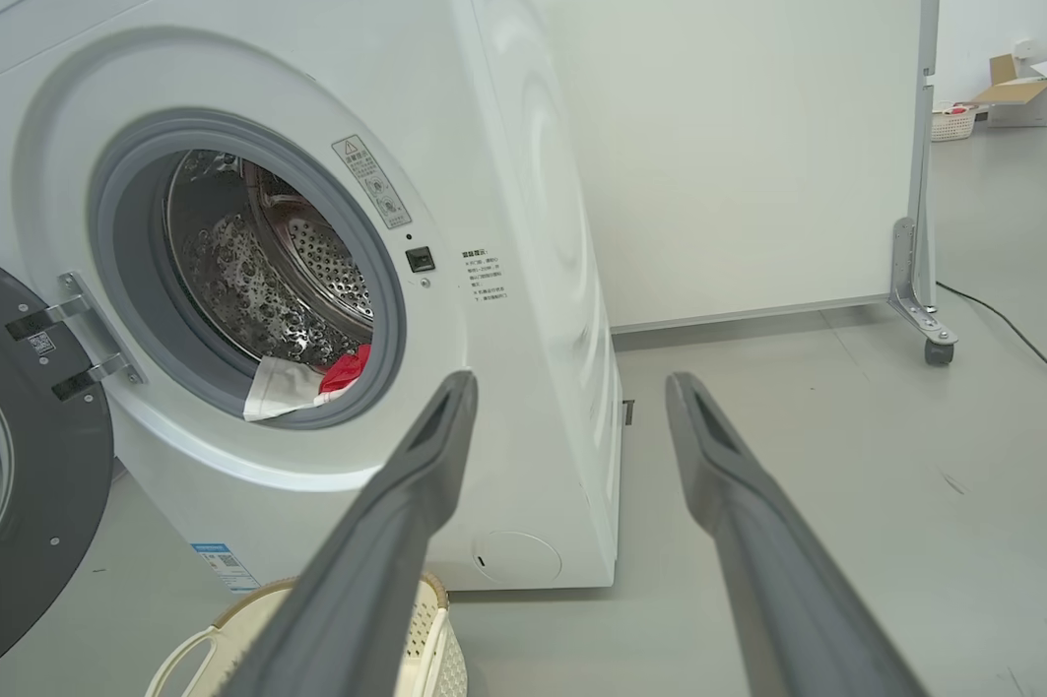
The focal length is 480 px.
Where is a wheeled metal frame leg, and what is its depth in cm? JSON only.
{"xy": [918, 314], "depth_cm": 91.3}
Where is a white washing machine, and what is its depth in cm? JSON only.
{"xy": [213, 237], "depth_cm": 54.1}
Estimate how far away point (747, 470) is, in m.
0.085
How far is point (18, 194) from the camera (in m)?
0.396
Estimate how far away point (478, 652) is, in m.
0.601
